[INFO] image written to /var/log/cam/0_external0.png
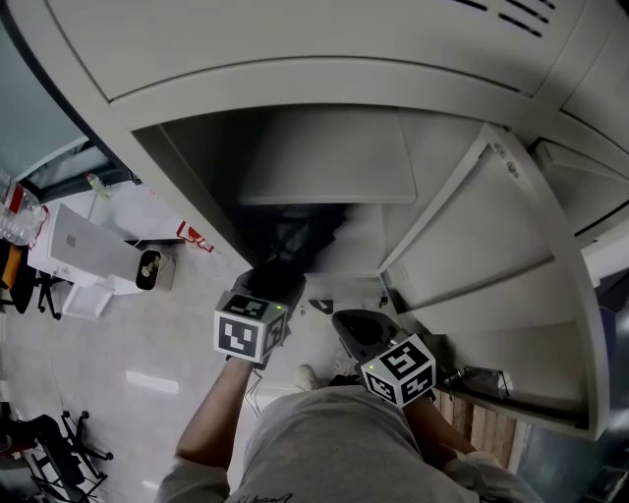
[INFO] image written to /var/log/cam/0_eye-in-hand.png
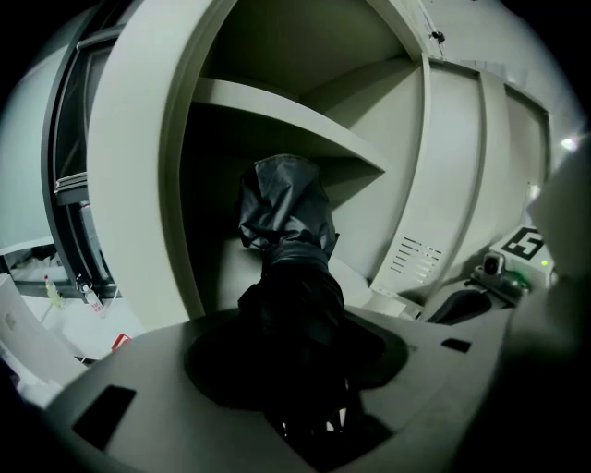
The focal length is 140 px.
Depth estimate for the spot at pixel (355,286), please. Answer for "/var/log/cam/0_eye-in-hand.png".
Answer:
The camera is 21.8 cm from the spot at pixel (355,286).
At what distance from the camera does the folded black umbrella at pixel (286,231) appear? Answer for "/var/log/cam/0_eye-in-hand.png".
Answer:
Around 11.7 cm.
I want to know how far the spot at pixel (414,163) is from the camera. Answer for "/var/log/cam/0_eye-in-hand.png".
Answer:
Around 15.8 cm.
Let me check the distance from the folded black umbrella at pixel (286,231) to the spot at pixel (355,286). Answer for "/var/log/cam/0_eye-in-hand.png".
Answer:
Around 17.4 cm, point to point.
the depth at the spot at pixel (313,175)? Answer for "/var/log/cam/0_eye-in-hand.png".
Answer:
I'd estimate 12.5 cm.
